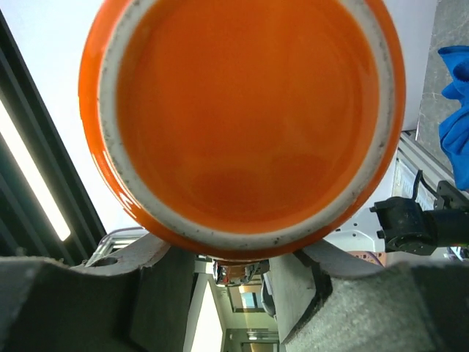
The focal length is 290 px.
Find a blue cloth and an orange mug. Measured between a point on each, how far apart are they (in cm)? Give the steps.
Blue cloth: at (455, 127), depth ≈ 44.8 cm
Orange mug: at (242, 119), depth ≈ 7.7 cm
Difference in the image plane ≈ 35.4 cm
Depth difference = 44.8 - 7.7 = 37.1 cm
Straight-line distance = sqrt(difference in the image plane^2 + depth difference^2) = sqrt(35.4^2 + 37.1^2) = 51.3 cm
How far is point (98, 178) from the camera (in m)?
0.868
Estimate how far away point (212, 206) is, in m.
0.081
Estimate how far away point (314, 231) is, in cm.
7.8
